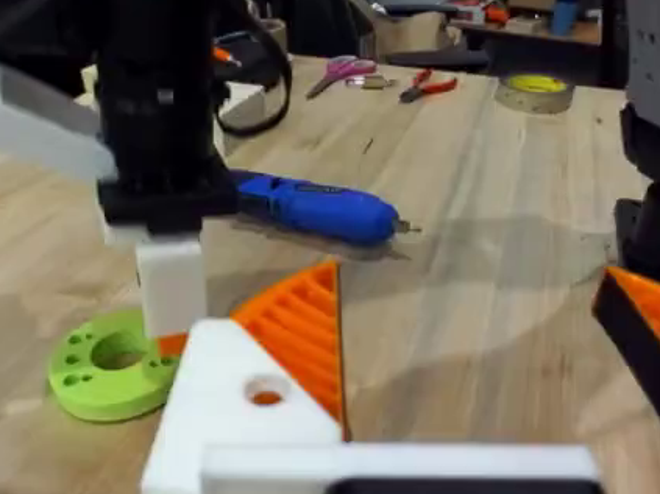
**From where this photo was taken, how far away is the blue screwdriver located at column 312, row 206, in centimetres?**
The blue screwdriver located at column 312, row 206 is at a depth of 50.0 cm.

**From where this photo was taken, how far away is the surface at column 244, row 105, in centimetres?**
The image puts the surface at column 244, row 105 at a depth of 68.5 cm.

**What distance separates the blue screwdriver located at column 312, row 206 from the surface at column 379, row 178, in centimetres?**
The straight-line distance between the blue screwdriver located at column 312, row 206 and the surface at column 379, row 178 is 14.8 cm.

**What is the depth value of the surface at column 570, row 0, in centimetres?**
The surface at column 570, row 0 lies at roughly 184.3 cm from the camera.

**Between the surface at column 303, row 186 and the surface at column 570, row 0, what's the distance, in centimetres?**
In the real scene, the surface at column 303, row 186 and the surface at column 570, row 0 are separated by 172.8 cm, point to point.

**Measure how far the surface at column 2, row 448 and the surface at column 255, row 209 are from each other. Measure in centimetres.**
The straight-line distance between the surface at column 2, row 448 and the surface at column 255, row 209 is 27.8 cm.

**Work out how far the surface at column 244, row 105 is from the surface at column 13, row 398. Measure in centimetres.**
The 3D distance between the surface at column 244, row 105 and the surface at column 13, row 398 comes to 42.9 cm.

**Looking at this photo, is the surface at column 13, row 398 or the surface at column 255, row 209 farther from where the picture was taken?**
Between the surface at column 13, row 398 and the surface at column 255, row 209, the greater distance from the camera belongs to the surface at column 255, row 209.

